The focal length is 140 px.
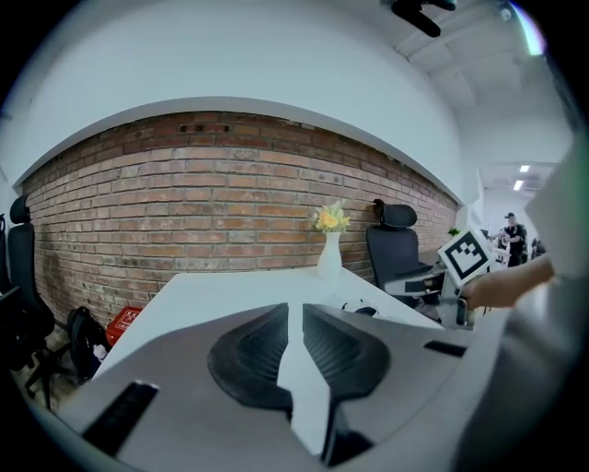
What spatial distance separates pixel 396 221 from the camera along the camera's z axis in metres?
0.680

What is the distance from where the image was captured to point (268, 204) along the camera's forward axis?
0.598 meters

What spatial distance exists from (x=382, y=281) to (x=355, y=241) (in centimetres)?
27.1

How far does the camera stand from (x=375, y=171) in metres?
0.756

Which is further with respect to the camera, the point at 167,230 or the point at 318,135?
the point at 318,135

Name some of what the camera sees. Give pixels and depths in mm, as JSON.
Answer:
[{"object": "brick wall", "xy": [184, 213], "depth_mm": 496}]

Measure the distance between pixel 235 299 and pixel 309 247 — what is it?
42.0 cm

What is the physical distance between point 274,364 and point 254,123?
756 mm

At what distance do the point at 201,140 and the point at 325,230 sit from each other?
65.0 cm

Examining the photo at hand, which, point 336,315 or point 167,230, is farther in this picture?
point 167,230

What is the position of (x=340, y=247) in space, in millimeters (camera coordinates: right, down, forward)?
(256, 64, 756)

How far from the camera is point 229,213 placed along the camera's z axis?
555 mm

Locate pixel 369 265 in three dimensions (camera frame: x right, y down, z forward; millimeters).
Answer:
(509, 202, 865)

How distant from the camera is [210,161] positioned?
1.616ft

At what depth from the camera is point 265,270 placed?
644 millimetres

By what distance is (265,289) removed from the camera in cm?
48.9

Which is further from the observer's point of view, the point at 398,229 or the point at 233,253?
the point at 398,229

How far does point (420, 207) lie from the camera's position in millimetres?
992
